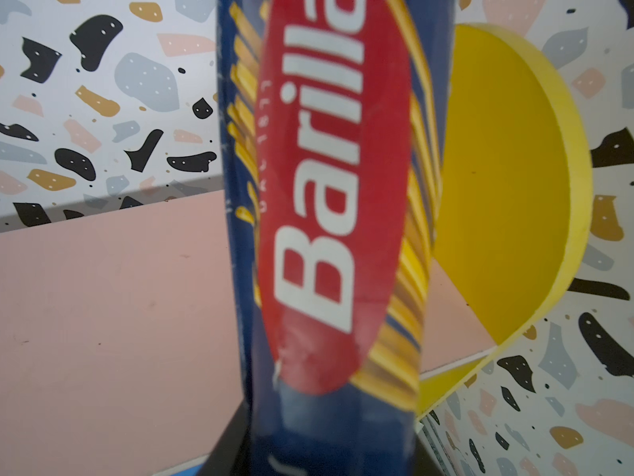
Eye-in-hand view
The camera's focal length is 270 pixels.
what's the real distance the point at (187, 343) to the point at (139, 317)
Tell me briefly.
It's about 4.1 centimetres.
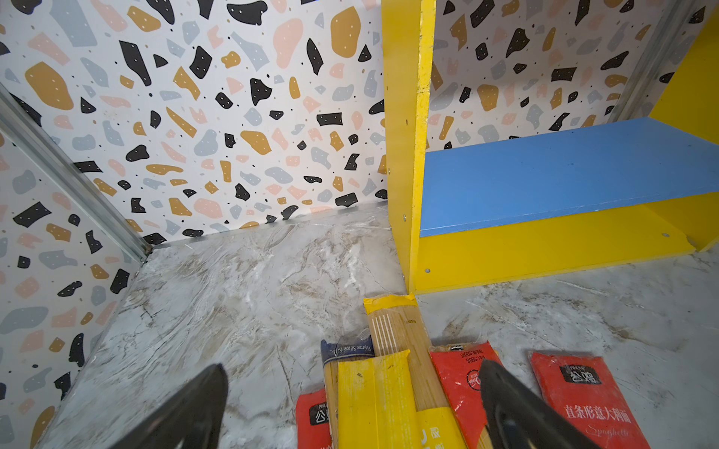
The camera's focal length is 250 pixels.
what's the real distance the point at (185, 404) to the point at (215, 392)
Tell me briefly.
It's about 1.3 centimetres.
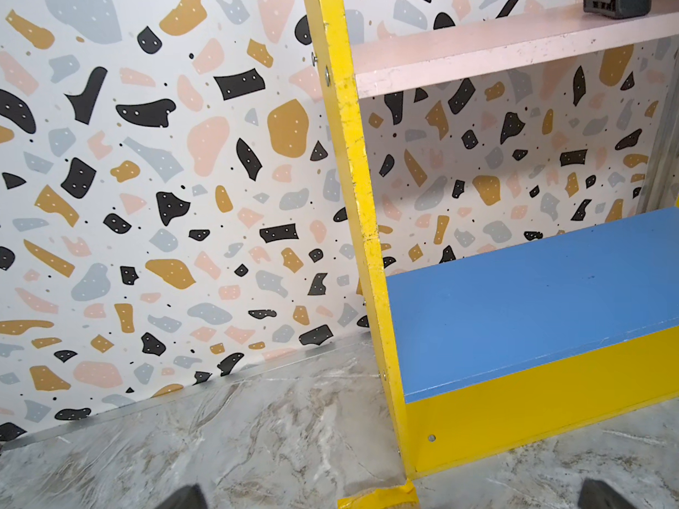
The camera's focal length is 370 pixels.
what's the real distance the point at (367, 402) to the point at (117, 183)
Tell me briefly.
It's about 42.0 centimetres.
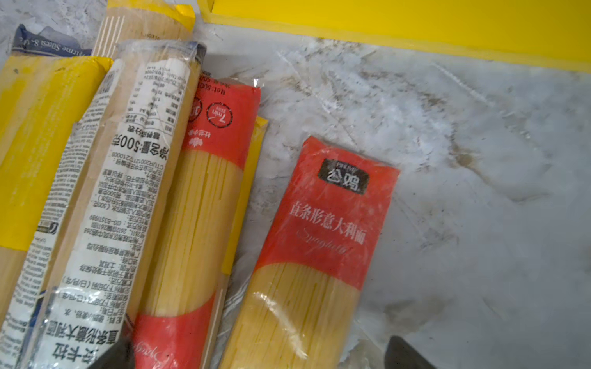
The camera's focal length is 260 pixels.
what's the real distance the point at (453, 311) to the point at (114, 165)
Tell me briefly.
It's about 27.2 centimetres.
